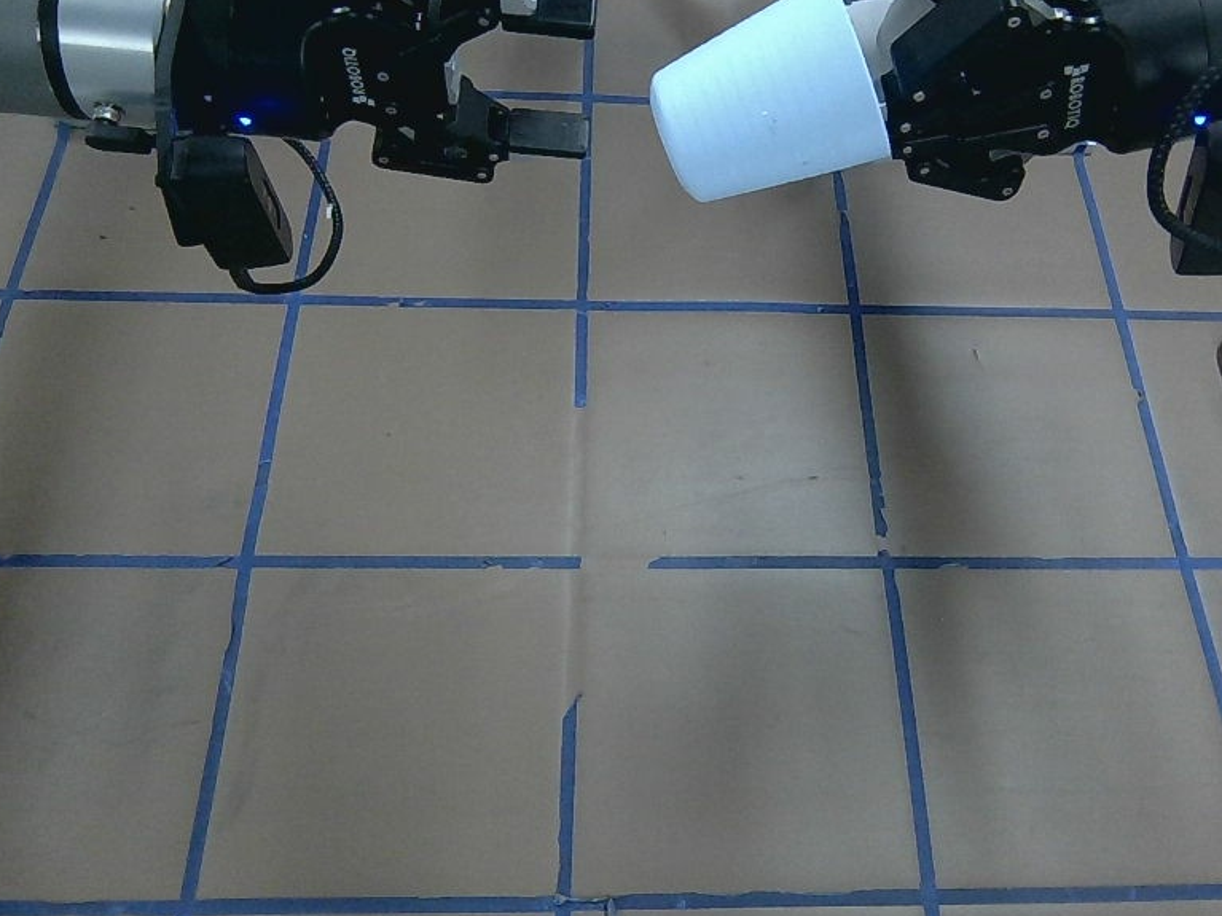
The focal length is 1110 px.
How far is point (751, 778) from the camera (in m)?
0.775
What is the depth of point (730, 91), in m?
0.441
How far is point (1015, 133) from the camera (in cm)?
48.1
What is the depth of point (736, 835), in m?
0.758
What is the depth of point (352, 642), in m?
0.816
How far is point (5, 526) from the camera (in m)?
0.843
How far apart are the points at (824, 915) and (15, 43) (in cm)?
67.5
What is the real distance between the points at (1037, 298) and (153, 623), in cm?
77.3
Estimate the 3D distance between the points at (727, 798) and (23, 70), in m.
0.602
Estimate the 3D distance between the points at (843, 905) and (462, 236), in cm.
62.5
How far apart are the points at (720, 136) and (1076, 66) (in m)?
0.148
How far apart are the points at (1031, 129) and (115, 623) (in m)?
0.711
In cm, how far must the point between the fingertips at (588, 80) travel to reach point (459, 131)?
6.7
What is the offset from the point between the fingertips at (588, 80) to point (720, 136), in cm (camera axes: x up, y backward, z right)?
-3.8, 5.3, 5.7
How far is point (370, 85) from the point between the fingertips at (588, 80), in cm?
9.6
